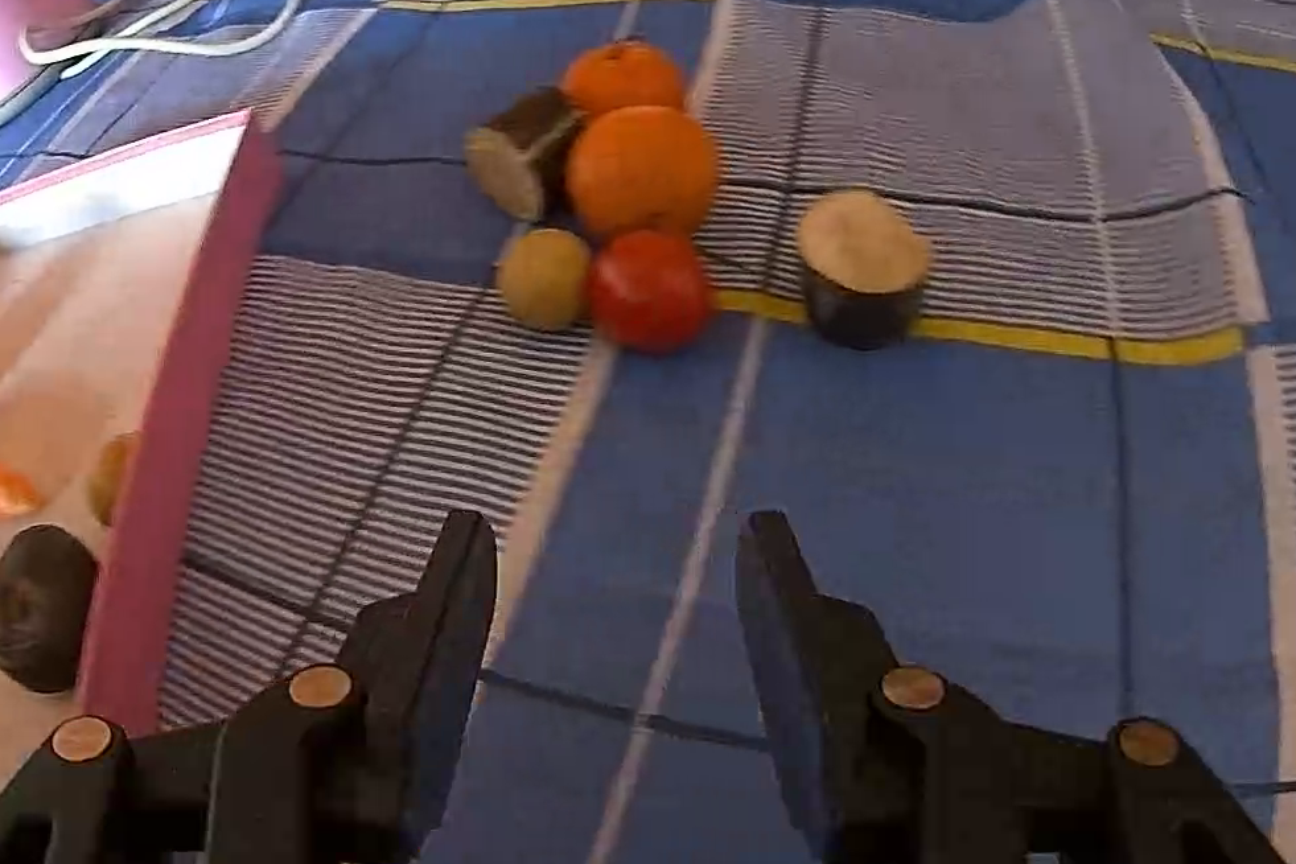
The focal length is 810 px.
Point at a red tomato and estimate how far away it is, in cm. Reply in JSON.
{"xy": [653, 289], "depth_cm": 19.4}
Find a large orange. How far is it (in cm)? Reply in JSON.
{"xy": [640, 171], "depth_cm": 21.1}
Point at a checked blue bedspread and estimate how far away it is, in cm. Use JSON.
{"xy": [1095, 214], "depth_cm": 20.7}
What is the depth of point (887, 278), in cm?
18.2
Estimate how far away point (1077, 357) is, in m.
0.180
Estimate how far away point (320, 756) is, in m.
0.067
